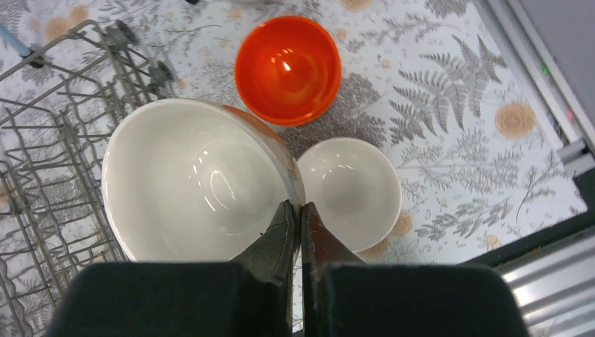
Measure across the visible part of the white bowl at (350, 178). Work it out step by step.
Physical span ≈ 11.4 cm
Opposite edges: (319, 142), (387, 234)
Span in the image = √((387 - 319)² + (234 - 142)²) = 114 px
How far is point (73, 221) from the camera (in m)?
0.430
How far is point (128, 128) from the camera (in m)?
0.150
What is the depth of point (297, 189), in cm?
13.8
